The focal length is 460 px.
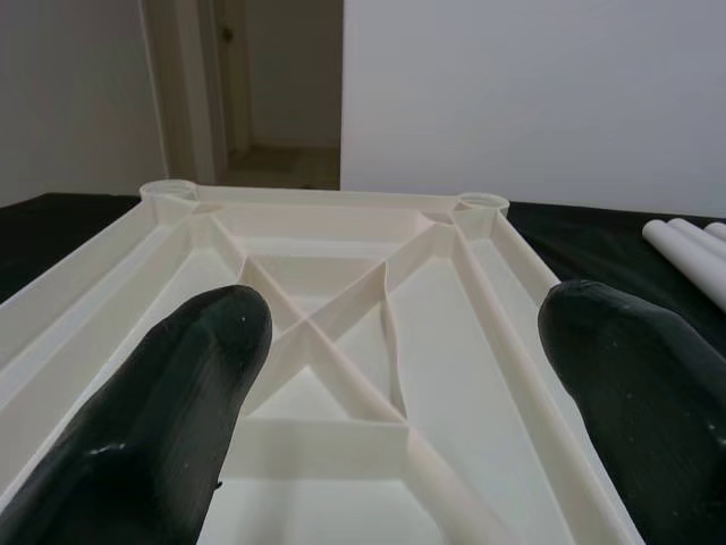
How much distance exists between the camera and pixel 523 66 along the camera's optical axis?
0.512 metres

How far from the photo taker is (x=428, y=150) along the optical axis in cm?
54.7

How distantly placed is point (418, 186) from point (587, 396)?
49.8 centimetres

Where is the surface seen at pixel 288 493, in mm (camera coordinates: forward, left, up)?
(189, 34, -91)

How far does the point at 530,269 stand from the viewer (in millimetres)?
342

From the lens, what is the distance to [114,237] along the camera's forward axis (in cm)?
33.1

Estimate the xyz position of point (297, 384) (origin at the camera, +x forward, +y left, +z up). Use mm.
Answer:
(238, 37, -58)

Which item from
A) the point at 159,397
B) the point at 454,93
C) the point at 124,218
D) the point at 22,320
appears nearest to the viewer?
the point at 159,397

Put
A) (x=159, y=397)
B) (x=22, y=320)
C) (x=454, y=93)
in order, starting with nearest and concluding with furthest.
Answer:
1. (x=159, y=397)
2. (x=22, y=320)
3. (x=454, y=93)

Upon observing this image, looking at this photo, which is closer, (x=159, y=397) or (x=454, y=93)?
(x=159, y=397)

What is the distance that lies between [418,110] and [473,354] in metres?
0.349

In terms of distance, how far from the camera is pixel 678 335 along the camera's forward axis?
6.8cm

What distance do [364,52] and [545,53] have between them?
200 millimetres

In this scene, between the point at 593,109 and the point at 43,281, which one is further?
the point at 593,109

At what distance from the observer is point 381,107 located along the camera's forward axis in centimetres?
52.5

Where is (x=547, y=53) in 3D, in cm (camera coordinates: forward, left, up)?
(50.8, -19.7, 24.2)

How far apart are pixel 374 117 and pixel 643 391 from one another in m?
0.502

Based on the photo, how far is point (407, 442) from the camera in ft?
0.611

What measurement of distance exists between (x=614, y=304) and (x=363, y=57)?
0.489m

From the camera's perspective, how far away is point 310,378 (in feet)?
0.793

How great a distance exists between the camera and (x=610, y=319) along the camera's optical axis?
77 millimetres

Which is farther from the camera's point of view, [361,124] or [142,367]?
[361,124]

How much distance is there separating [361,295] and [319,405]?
3.24 inches
